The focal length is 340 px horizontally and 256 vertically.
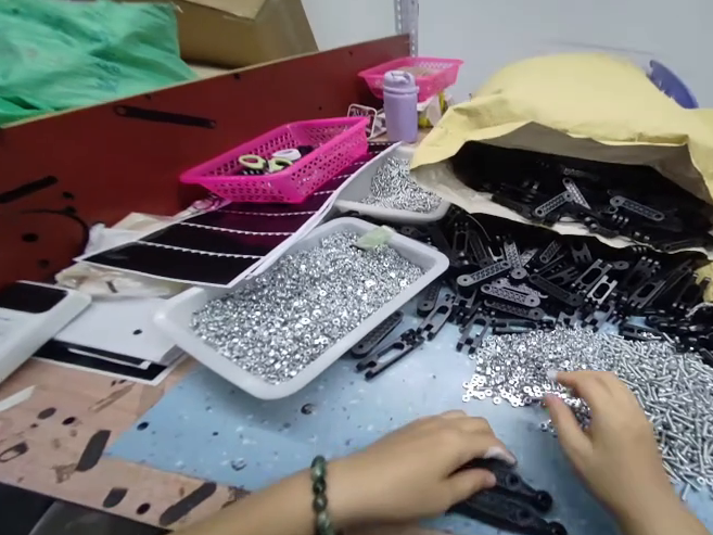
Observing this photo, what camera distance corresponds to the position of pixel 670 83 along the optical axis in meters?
0.781

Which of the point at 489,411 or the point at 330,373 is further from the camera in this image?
the point at 330,373

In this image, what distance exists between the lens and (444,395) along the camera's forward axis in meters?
0.341

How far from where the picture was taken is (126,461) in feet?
1.201

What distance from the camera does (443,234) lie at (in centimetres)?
45.1

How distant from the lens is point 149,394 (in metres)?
0.409

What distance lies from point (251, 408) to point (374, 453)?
0.159 m

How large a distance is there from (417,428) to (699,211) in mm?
524

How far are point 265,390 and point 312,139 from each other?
0.575m

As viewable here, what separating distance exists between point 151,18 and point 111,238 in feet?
2.267

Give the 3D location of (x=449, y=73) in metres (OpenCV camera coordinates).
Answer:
(0.223, -0.649, 0.794)

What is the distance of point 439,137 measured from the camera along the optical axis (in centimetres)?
40.4

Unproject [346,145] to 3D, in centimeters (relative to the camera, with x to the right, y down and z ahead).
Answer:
(-1.2, -25.7, 56.3)

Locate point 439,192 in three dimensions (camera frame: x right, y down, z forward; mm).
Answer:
(99, -122, 403)

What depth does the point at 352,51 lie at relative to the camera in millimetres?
741

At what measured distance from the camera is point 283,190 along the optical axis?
1.678ft

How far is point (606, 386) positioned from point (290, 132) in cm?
69.8

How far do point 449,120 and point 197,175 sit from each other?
36.3cm

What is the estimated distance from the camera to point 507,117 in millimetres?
390
